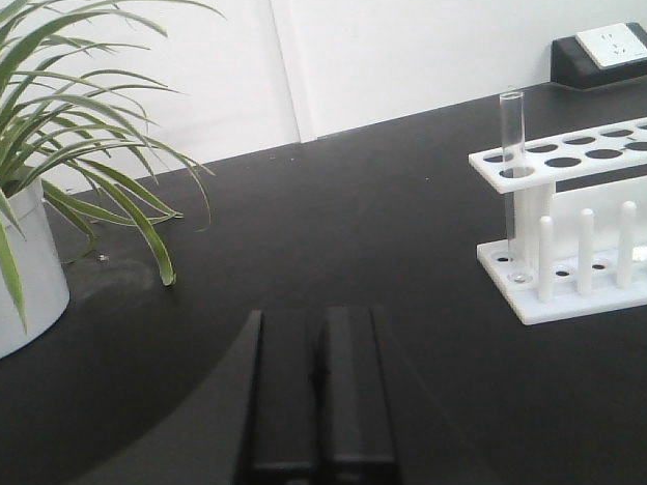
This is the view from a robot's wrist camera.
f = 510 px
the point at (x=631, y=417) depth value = 28.6 cm
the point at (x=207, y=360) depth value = 39.4 cm
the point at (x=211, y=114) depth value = 81.1 cm
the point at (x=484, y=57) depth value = 84.9 cm
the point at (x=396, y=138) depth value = 77.5 cm
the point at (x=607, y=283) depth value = 37.8 cm
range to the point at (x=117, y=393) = 38.0 cm
